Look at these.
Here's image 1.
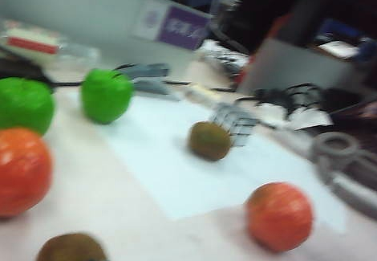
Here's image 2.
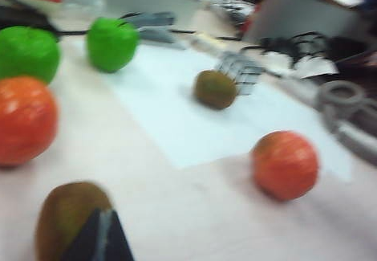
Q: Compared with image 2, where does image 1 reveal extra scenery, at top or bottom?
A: Top.
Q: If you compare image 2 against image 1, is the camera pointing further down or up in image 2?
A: Down.
